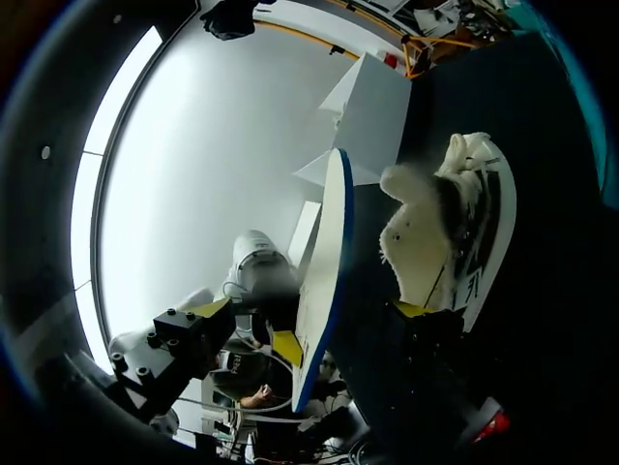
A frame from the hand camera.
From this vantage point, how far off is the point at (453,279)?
Close to 0.120 metres.

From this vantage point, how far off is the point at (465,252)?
Close to 0.122 metres.

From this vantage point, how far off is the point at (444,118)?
Close to 0.256 metres.

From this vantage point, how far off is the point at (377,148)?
Close to 0.362 metres.

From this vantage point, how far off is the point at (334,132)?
Close to 0.685 metres.

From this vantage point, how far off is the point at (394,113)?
Close to 0.359 metres.

